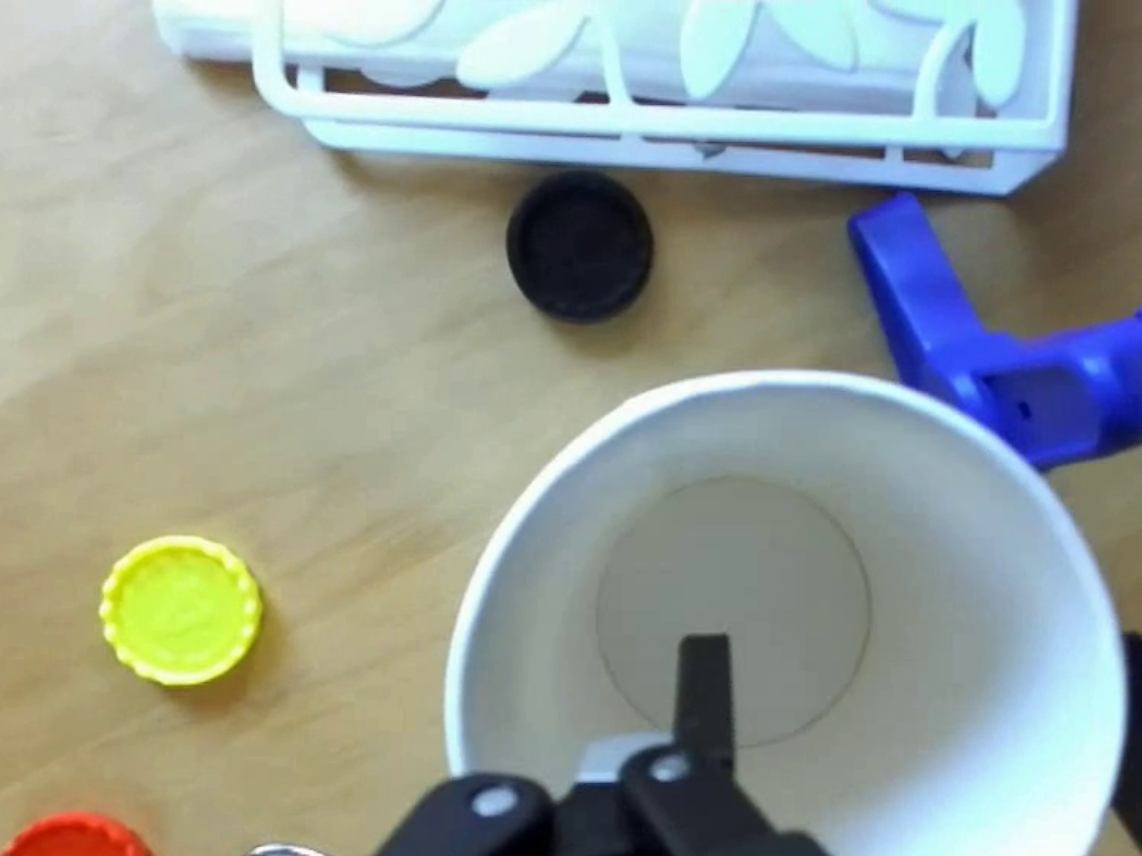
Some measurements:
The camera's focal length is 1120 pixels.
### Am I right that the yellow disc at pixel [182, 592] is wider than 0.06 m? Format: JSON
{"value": false}

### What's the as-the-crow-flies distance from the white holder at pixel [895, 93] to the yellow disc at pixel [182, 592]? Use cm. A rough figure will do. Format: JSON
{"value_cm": 18}

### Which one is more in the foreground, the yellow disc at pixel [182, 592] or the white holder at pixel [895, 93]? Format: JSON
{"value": "white holder"}

